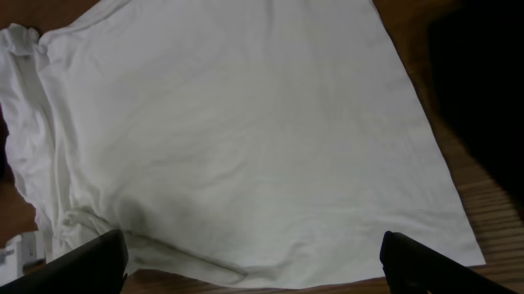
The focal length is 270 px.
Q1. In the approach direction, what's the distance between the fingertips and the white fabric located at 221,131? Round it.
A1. About 10 inches.

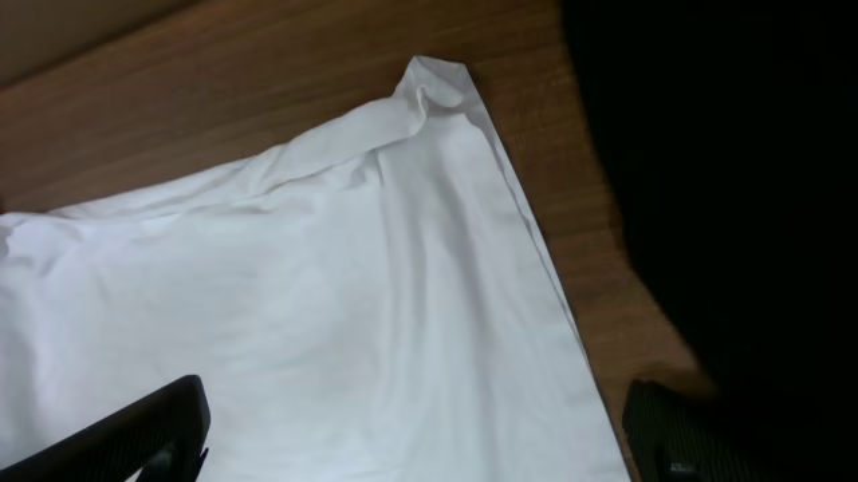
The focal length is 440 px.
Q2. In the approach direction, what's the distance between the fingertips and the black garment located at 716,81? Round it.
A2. About 8 inches.

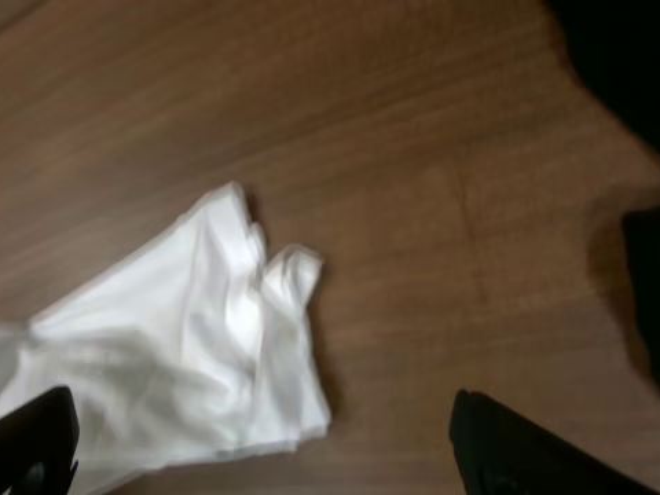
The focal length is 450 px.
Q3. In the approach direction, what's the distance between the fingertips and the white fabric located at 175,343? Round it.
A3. About 8 inches.

